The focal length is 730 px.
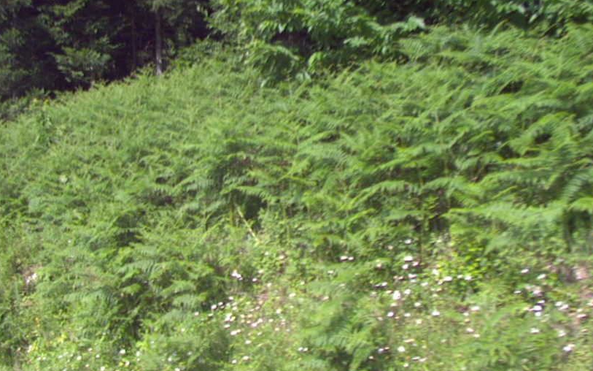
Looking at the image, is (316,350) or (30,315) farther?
(30,315)

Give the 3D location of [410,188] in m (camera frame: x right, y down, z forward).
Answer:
(1.01, 0.04, 7.09)

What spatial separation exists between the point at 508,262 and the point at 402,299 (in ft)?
2.97

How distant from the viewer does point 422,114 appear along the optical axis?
24.4ft

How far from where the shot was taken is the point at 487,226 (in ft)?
22.6

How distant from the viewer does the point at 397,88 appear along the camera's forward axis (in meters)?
8.58

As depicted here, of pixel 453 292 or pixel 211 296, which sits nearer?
pixel 453 292

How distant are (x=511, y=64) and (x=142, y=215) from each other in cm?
399

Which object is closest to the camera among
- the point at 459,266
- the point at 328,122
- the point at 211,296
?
the point at 459,266

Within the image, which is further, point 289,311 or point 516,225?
point 289,311

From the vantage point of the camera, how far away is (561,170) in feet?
24.6

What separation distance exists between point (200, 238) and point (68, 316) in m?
2.04

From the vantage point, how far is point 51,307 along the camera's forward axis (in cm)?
862

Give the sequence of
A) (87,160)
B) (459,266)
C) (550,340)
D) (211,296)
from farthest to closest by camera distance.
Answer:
1. (87,160)
2. (211,296)
3. (459,266)
4. (550,340)

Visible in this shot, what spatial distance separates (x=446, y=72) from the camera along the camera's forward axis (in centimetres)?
784

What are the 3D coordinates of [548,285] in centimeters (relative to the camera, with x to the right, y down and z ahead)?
(190, 77, 607)

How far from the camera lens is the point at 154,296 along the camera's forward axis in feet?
25.9

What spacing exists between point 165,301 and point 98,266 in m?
0.84

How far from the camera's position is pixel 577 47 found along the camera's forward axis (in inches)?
283

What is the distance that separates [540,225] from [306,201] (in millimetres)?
2402

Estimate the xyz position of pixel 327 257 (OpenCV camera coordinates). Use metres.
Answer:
(0.29, 0.69, 7.36)

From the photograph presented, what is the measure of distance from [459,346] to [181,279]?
2859 mm

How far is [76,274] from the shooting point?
7.96 meters
